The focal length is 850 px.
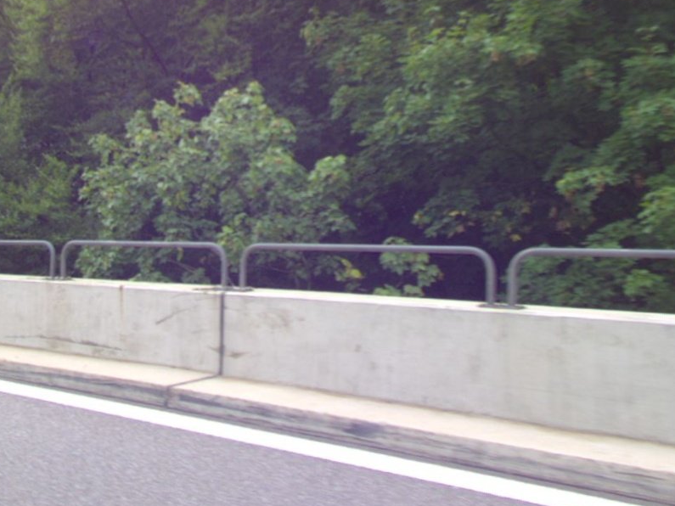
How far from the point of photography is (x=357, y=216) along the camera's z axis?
1194cm

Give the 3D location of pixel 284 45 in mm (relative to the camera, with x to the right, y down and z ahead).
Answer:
(-947, -3503, 14602)

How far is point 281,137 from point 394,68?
8.65 ft

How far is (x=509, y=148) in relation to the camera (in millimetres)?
10056

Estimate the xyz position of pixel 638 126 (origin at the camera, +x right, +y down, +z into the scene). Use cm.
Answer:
(301, -127, 922)

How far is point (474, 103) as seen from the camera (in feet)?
28.8

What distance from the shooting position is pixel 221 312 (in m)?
7.14

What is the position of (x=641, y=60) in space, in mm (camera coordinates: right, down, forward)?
(2674, -1689, 8057)

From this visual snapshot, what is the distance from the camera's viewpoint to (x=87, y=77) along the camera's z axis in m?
17.2

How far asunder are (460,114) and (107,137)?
7.65 metres

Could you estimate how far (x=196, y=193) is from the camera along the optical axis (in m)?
10.3

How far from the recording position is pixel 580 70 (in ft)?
30.8

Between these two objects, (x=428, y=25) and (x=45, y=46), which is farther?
(x=45, y=46)

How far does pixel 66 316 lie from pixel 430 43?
5251 mm

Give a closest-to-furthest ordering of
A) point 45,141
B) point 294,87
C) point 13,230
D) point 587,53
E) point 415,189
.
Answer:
1. point 587,53
2. point 415,189
3. point 13,230
4. point 294,87
5. point 45,141

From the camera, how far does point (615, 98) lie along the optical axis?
10.4m

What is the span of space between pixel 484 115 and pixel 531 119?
1548mm

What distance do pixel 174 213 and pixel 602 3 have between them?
6.08m

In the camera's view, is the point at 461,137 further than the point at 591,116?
No

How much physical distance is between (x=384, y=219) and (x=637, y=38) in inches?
139

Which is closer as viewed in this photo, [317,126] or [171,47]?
[317,126]

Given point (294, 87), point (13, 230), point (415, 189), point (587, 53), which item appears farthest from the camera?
point (294, 87)

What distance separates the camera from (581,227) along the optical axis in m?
11.5
